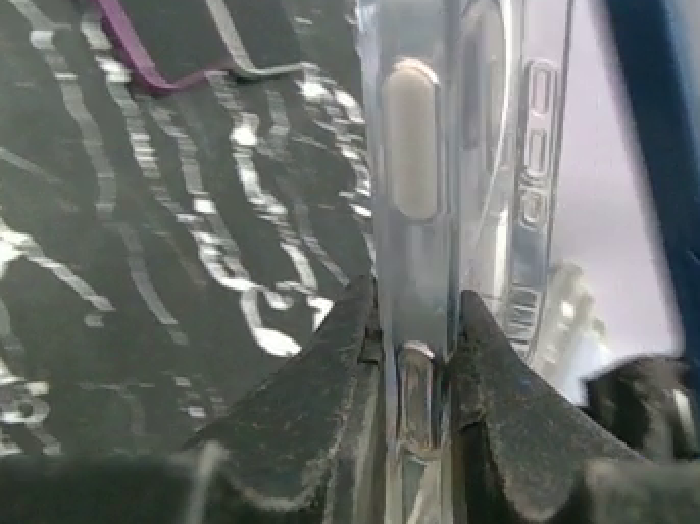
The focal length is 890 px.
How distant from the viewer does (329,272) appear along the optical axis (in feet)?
1.54

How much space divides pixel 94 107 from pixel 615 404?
1.042 feet

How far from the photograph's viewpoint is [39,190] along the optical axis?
0.33 metres

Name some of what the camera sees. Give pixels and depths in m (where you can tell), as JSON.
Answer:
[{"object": "clear phone case", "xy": [450, 11]}, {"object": "blue phone", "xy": [666, 72], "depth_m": 0.082}]

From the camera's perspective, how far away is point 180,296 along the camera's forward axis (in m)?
0.37

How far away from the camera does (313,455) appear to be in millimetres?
80

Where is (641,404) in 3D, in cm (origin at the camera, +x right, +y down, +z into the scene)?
(16.2, 7.9, 48.0)

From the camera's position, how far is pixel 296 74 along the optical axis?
0.50 meters

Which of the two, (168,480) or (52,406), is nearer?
(168,480)

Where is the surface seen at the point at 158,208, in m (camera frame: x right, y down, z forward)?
(-0.079, -0.023, 0.375)

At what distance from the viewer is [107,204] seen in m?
0.35

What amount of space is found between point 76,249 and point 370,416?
0.853 feet

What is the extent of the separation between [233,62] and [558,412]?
0.37 meters

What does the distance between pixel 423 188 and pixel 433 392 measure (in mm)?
28

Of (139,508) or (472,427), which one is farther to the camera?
(472,427)

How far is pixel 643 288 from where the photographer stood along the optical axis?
77.0cm

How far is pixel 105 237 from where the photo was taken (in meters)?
0.35
